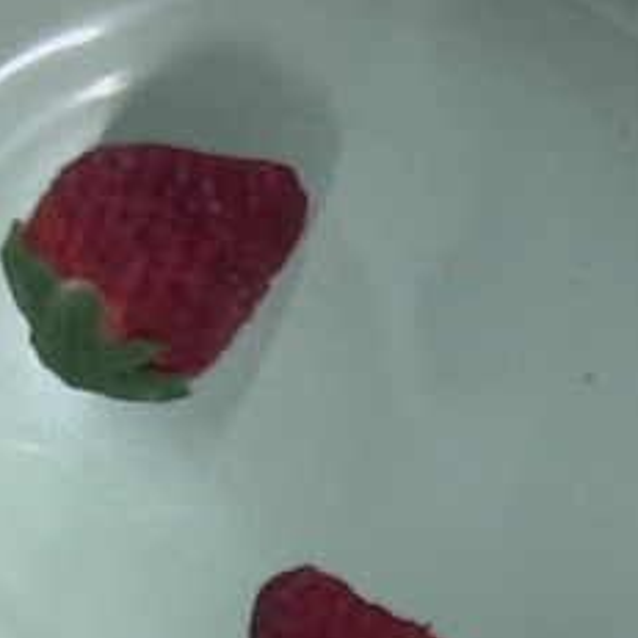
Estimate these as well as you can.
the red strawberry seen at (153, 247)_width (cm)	2.9
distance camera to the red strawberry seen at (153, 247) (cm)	15.3
